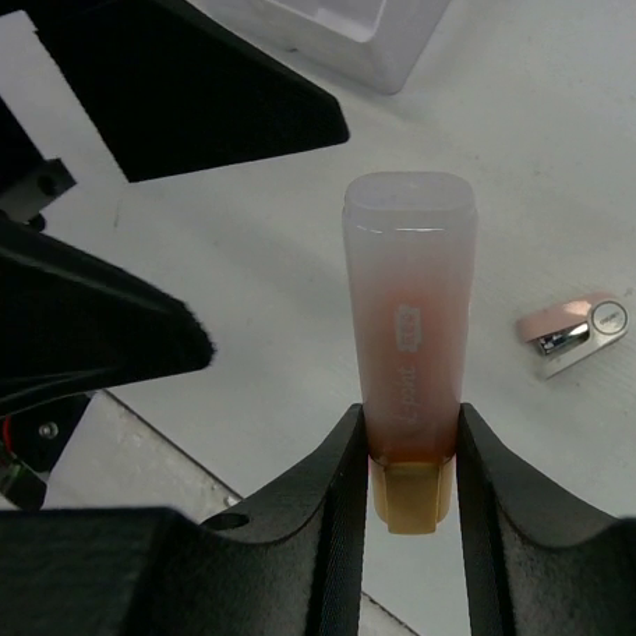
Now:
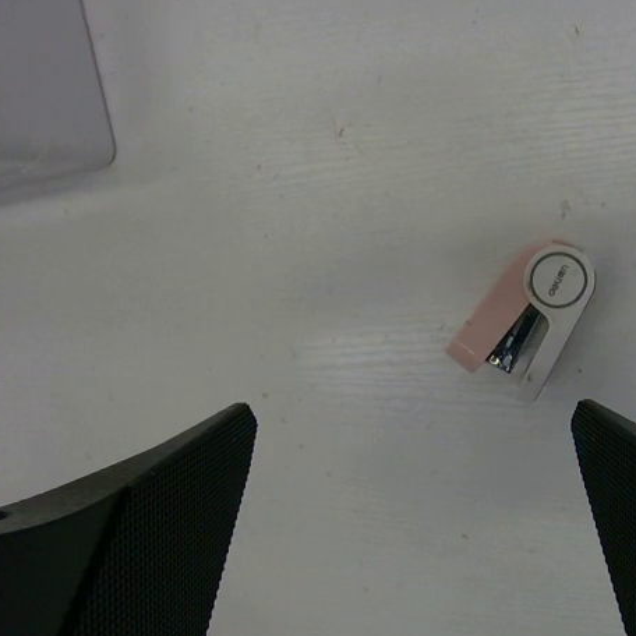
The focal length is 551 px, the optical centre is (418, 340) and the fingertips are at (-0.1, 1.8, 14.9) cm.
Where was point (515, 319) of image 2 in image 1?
[572, 324]
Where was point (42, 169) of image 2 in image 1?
[367, 73]
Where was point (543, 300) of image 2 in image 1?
[594, 323]
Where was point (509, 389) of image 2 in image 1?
[531, 369]
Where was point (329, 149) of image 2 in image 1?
[524, 177]
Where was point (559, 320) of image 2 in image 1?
[596, 338]
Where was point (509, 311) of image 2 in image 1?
[571, 318]
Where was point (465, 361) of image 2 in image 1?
[522, 333]
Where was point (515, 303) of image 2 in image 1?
[579, 315]
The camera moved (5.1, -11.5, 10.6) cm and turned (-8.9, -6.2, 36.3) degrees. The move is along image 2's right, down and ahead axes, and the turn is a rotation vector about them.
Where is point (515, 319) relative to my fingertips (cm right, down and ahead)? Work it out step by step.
Same point in image 1: (572, 324)
Lens distortion: small
With the camera's turn undone = (572, 324) rotated by (8.9, 6.2, -36.3) degrees = (570, 127)
Disparity in y = 127 - 319 = -192 px
Pixels from centre = 127 - 340 = -213 px
Depth = (focal length * move down - pixels from centre * move ahead) / disparity = (551 * (-11.5) - (-213) * 10.6) / (-192) = (-6336.5 - (-2257.8)) / (-192) = -4078.7 / (-192) = 21.2 cm
Right of the camera = (x - centre x) * depth / focal length = (515 - 418) * 21.2 / 551 = 3.7 cm
Down from the camera = (y - centre y) * depth / focal length = (319 - 340) * 21.2 / 551 = -0.8 cm
Offset = (right, down, depth) - fingertips = (3.7, -0.8, 21.2) - (-0.1, 1.8, 14.9) = (3.8, -2.6, 6.3) cm
Would the fingertips close on that exact spot? no
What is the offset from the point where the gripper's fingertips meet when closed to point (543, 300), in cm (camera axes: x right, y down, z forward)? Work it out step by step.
Same point in image 1: (594, 323)
Lens distortion: small
With the camera's turn undone = (594, 323) rotated by (8.9, 6.2, -36.3) degrees = (590, 111)
Disparity in y = 111 - 300 = -189 px
Pixels from centre = 111 - 340 = -229 px
Depth = (focal length * move down - pixels from centre * move ahead) / disparity = (551 * (-11.5) - (-229) * 10.6) / (-189) = (-6336.5 - (-2427.4)) / (-189) = -3909.1 / (-189) = 20.7 cm
Right of the camera = (x - centre x) * depth / focal length = (543 - 418) * 20.7 / 551 = 4.7 cm
Down from the camera = (y - centre y) * depth / focal length = (300 - 340) * 20.7 / 551 = -1.5 cm
Offset = (right, down, depth) - fingertips = (4.7, -1.5, 20.7) - (-0.1, 1.8, 14.9) = (4.8, -3.3, 5.8) cm
Would the fingertips close on that exact spot? no
